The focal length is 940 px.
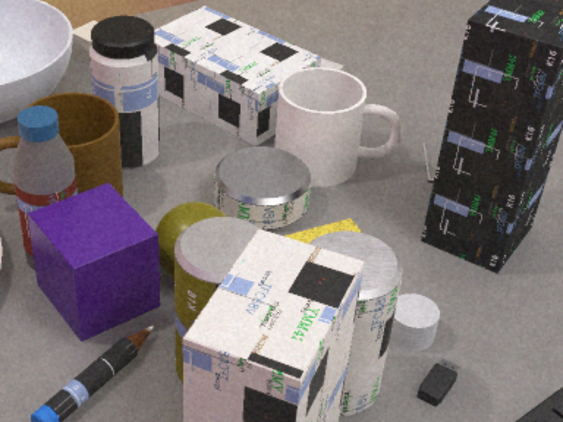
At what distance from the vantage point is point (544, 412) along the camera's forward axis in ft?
2.19

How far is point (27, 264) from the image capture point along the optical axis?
2.515 feet

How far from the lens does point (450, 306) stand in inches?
30.02

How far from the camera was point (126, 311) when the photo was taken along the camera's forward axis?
2.350 feet

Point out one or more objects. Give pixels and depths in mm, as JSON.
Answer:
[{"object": "mug", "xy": [329, 131], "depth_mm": 837}, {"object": "can", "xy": [263, 186], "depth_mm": 812}]

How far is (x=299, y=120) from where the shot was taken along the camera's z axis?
2.741ft

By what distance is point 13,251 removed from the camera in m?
0.78
